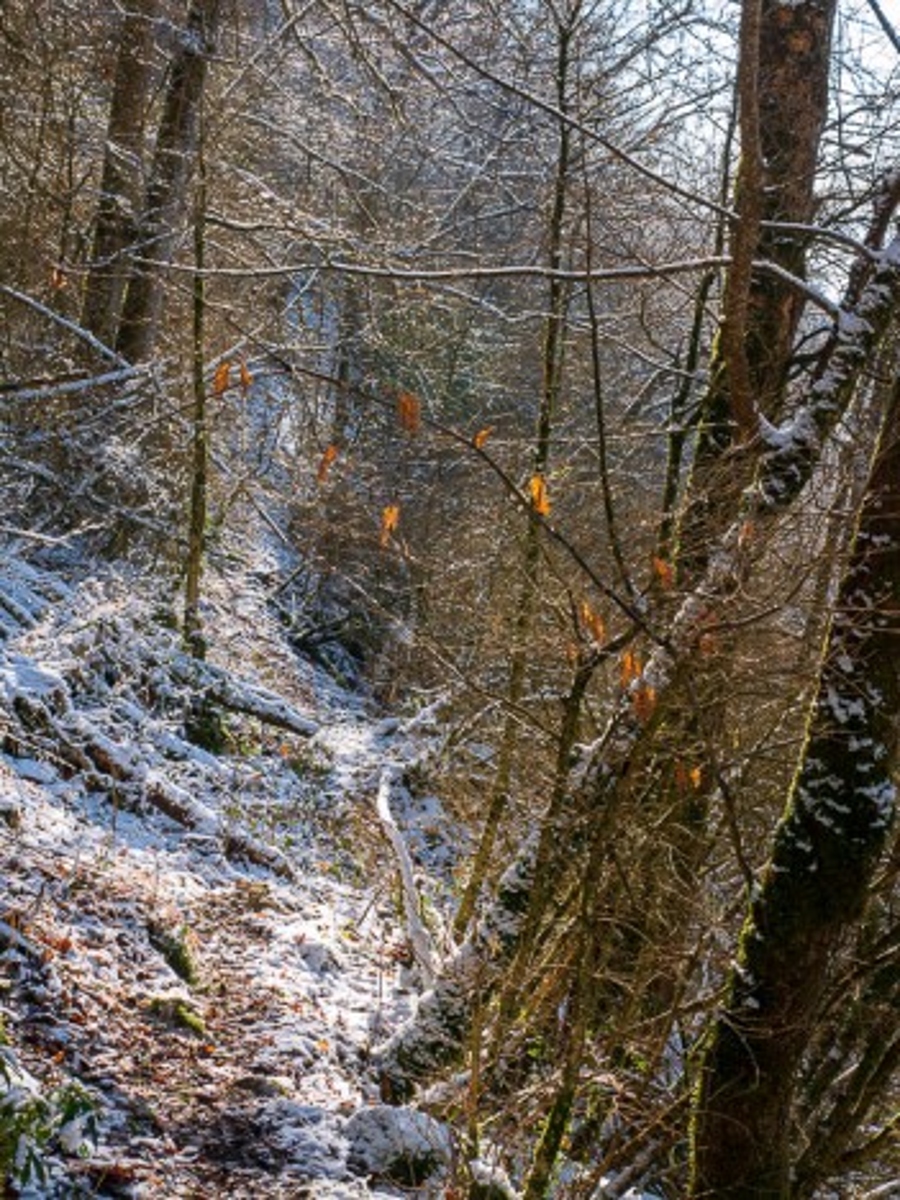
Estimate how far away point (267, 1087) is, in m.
5.13
